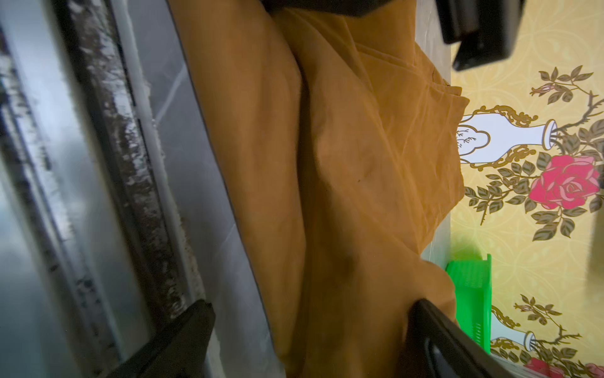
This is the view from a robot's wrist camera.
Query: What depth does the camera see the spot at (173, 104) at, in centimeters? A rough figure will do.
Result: 8 cm
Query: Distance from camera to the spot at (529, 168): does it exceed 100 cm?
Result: nope
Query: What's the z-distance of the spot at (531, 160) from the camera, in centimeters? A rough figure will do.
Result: 52 cm
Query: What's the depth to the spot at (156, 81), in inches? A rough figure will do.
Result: 3 in
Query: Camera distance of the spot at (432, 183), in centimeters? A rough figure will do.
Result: 30 cm
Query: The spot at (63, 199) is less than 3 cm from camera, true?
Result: nope
